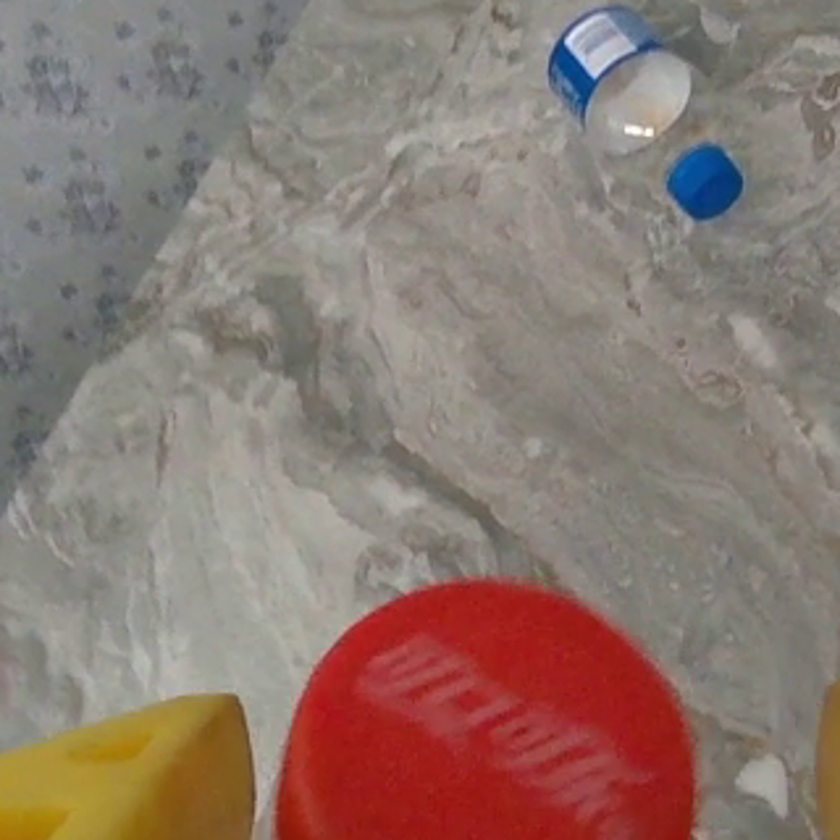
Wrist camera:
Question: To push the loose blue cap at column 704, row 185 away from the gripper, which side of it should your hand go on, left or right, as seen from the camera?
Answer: left

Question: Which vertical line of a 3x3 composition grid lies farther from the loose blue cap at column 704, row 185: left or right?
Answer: left

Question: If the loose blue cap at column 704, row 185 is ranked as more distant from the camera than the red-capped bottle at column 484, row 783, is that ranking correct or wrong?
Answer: correct

